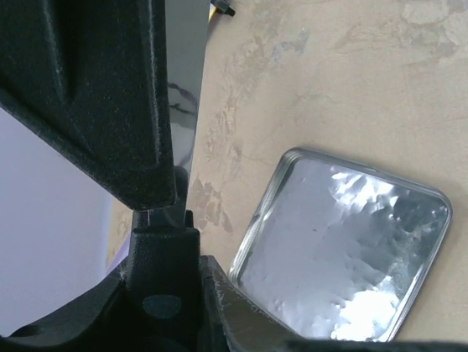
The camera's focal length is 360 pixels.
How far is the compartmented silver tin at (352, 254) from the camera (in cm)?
37.2
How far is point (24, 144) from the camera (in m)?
0.664
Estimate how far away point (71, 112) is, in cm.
8.3
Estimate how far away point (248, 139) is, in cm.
47.9
